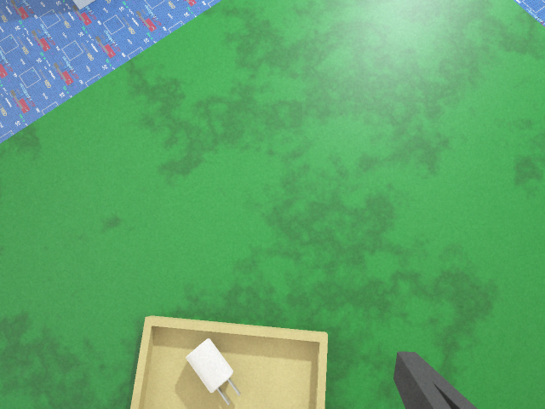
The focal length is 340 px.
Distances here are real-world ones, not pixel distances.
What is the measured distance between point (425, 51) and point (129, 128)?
373 mm

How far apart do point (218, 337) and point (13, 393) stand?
0.706 ft

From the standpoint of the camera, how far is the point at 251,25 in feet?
1.417

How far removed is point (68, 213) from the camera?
0.383 metres

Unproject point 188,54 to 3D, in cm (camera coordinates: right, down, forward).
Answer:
(-10.6, -18.9, 42.6)

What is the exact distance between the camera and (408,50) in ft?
1.361

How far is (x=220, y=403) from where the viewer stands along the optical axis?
1.080ft

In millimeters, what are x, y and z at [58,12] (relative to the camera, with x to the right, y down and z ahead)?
(-794, -712, 1248)

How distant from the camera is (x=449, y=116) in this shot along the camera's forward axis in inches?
15.46

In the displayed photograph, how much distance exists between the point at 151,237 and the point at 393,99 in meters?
0.323

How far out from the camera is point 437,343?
337mm

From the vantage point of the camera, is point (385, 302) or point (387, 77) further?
point (387, 77)

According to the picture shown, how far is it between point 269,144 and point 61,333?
302 millimetres

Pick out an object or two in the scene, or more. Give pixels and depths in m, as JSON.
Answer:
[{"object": "charger", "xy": [211, 367], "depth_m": 0.314}, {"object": "tray", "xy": [250, 355], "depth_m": 0.338}]

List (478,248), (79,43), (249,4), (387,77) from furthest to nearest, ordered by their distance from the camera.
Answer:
1. (79,43)
2. (249,4)
3. (387,77)
4. (478,248)

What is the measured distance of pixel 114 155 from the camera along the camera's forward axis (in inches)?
15.65

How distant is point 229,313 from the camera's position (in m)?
0.351

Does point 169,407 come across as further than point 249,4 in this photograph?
No
